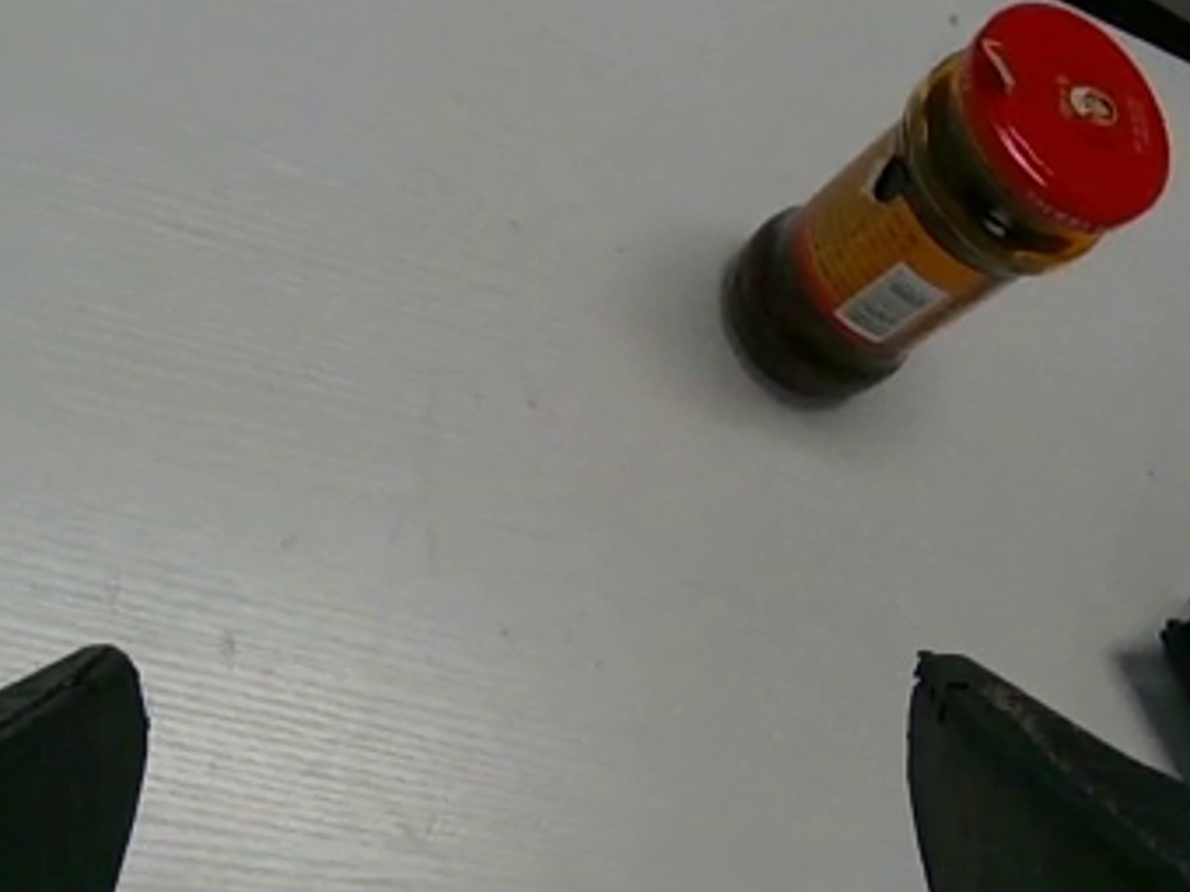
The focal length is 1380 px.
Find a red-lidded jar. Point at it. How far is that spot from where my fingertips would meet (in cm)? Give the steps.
Where the fingertips would meet: pixel (519, 682), depth ~ 14.9 cm
Red-lidded jar: pixel (1027, 148), depth ~ 34.5 cm
Forward = object depth - fingertip depth = 34.5 - 14.9 = 19.6 cm
Right of the fingertips ~ 12.1 cm
Down from the fingertips ~ -11.2 cm
Total distance = sqrt(forward**2 + right**2 + down**2) = sqrt(19.6**2 + 12.1**2 + (-11.2)**2) = 25.6 cm
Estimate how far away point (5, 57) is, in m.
0.385
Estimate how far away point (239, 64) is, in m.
0.415
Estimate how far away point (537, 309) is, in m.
0.433
